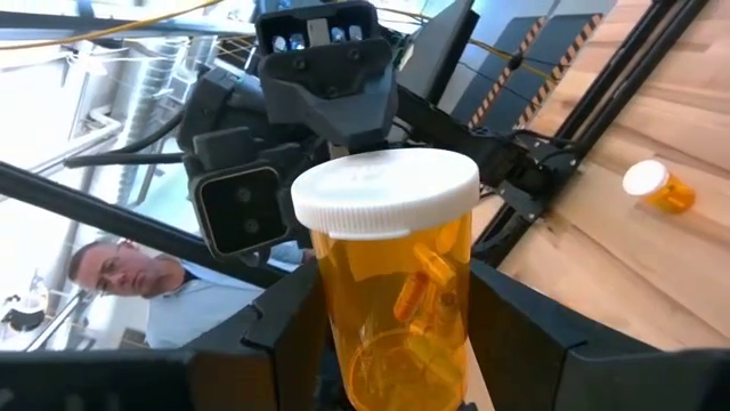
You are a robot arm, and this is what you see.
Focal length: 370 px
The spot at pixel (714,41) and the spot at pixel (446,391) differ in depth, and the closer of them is the spot at pixel (446,391).
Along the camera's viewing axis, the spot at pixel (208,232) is 7.7 in out.
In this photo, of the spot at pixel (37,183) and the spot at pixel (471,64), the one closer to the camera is the spot at pixel (37,183).
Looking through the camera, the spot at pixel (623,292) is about 18.1 in away.
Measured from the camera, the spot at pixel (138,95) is 171.1 in away.
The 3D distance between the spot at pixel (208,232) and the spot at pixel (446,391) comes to 5.9 in.
